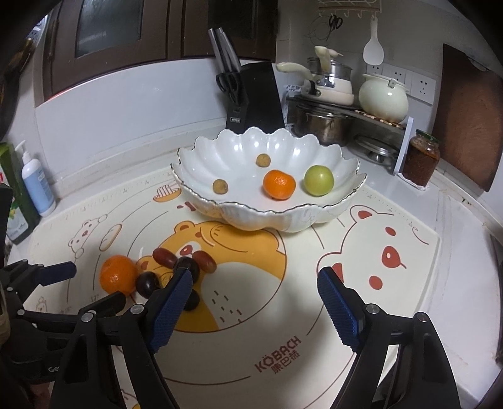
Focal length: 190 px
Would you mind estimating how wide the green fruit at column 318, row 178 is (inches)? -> 1.8 in
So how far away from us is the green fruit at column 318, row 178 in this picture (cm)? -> 27.2 cm
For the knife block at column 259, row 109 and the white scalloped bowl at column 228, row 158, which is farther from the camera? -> The knife block
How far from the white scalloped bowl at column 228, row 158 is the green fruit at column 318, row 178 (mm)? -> 180 mm
